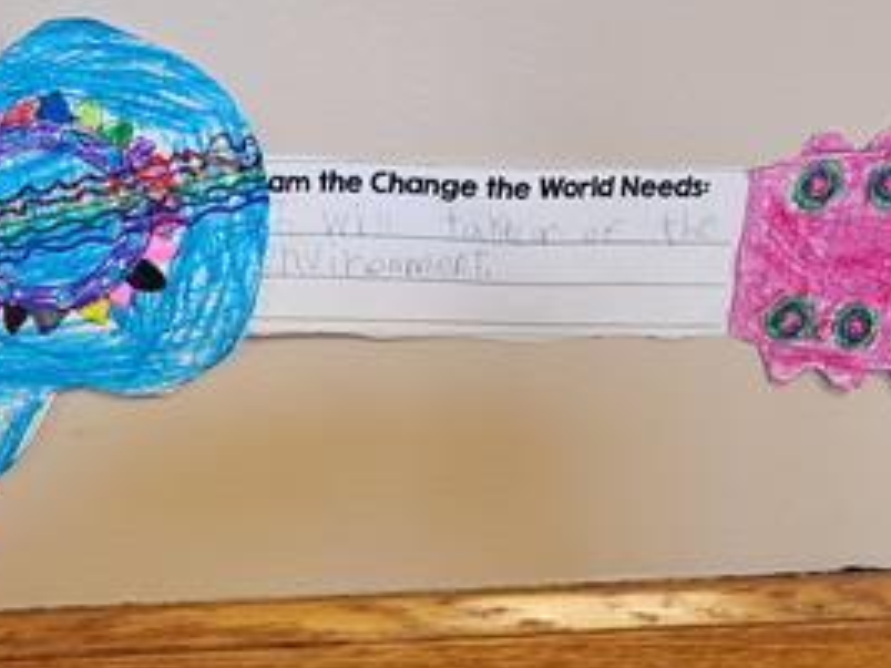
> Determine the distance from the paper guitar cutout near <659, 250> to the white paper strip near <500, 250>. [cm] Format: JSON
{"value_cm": 5.5}
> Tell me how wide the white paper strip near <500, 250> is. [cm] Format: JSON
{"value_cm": 5.6}
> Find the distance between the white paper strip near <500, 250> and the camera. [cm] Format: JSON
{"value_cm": 62.7}
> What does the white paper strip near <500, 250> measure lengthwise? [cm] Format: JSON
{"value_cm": 15.8}
